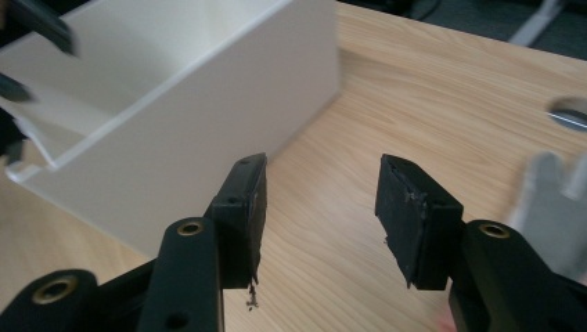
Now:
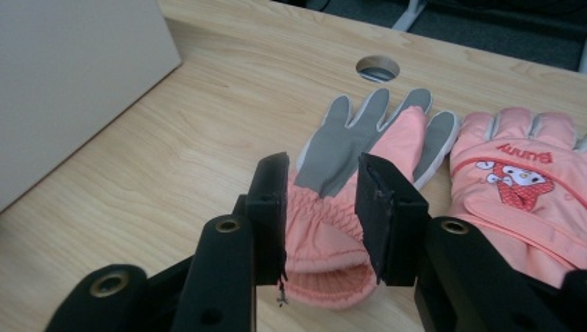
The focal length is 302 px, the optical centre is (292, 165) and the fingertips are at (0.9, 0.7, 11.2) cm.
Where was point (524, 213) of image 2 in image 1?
out of view
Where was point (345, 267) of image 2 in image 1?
out of view
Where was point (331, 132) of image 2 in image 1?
[549, 201]
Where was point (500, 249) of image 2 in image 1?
out of view
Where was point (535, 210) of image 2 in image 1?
out of view
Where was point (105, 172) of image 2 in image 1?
[280, 206]
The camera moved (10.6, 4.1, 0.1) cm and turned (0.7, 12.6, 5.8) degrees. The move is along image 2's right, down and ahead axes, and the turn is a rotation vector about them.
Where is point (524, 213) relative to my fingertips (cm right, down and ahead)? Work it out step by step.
Same point in image 1: out of view, so can't triangulate
Depth ≈ 18.6 cm
Right of the camera = (x − centre x) × depth ÷ focal length = (524 − 292) × 18.6 ÷ 302 = 14.3 cm
Down from the camera = (y − centre y) × depth ÷ focal length = (213 − 165) × 18.6 ÷ 302 = 3.0 cm
From the fingertips = (right, down, depth) − fingertips = (14.3, 3.0, 18.6) − (0.9, 0.7, 11.2) = (13.4, 2.3, 7.4) cm
Between the fingers? no
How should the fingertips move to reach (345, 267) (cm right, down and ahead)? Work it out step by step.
Same point in image 1: out of view, so can't triangulate
Depth ≈ 18.5 cm
Right of the camera = (x − centre x) × depth ÷ focal length = (345 − 292) × 18.5 ÷ 302 = 3.2 cm
Down from the camera = (y − centre y) × depth ÷ focal length = (267 − 165) × 18.5 ÷ 302 = 6.2 cm
From the fingertips = (right, down, depth) − fingertips = (3.2, 6.2, 18.5) − (0.9, 0.7, 11.2) = (2.3, 5.5, 7.3) cm
Between the fingers? no
